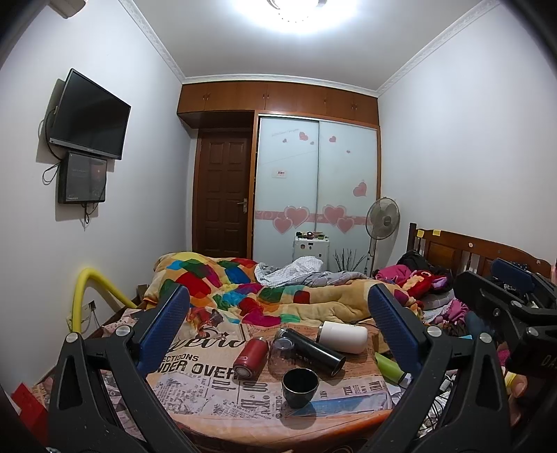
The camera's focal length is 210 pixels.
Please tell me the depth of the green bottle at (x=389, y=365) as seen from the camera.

47.4 cm

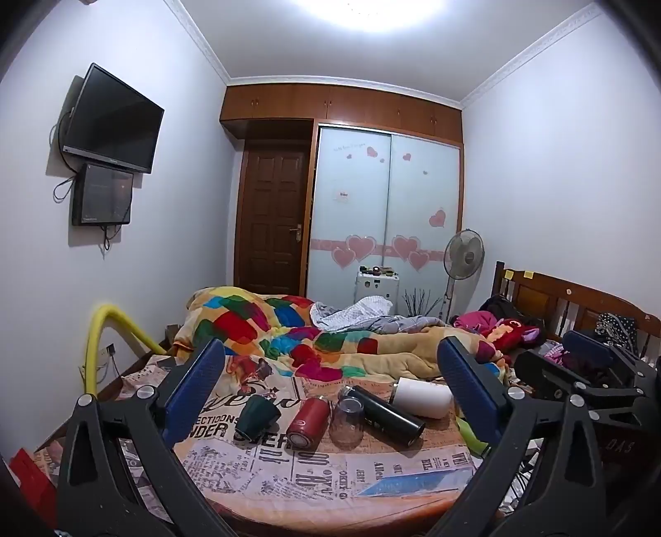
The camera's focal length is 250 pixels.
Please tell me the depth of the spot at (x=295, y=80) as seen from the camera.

216.1 cm

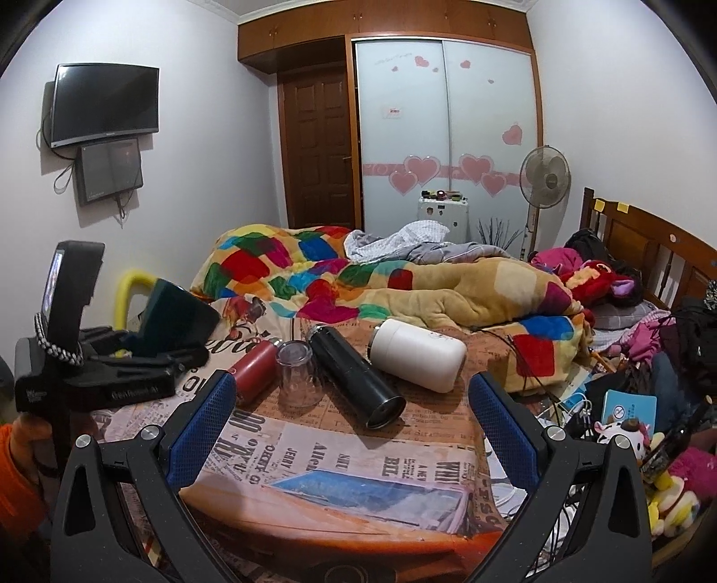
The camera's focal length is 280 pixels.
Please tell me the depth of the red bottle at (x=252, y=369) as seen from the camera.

41.3 cm

